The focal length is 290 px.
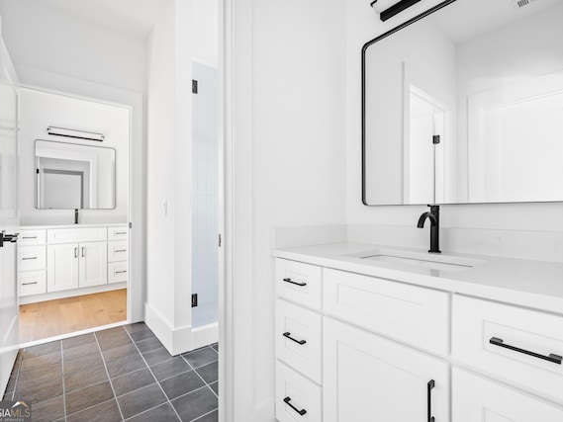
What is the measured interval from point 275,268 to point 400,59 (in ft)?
3.93

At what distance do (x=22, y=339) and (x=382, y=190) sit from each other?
3.00m

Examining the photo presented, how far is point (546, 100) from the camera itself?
992 mm

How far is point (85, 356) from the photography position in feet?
6.76

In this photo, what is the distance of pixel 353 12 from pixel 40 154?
13.2 feet

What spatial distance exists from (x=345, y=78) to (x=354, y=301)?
1297mm

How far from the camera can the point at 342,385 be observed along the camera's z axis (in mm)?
1023

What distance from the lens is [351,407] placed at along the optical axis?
997 mm

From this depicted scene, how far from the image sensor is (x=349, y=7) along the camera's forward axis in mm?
1650

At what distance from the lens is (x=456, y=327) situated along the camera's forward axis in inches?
28.8

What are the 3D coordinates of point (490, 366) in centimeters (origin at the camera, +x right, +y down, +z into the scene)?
(49, 37, 67)

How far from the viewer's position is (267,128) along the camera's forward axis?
52.9 inches

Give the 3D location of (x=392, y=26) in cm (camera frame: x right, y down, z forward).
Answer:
(56, -94, 146)

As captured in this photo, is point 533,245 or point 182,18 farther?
point 182,18

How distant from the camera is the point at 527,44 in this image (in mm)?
1029

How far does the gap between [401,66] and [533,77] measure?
1.86 ft

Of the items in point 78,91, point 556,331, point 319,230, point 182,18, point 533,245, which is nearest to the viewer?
point 556,331

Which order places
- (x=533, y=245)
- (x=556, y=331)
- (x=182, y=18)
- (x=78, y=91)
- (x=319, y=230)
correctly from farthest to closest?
(x=78, y=91)
(x=182, y=18)
(x=319, y=230)
(x=533, y=245)
(x=556, y=331)

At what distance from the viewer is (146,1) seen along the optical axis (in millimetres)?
2363

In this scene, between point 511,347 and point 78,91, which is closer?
point 511,347

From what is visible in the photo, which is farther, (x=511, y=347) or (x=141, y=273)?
(x=141, y=273)

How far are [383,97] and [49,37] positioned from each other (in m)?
2.79

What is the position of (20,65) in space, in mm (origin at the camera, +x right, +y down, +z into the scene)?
(-2048, -1140, 2279)
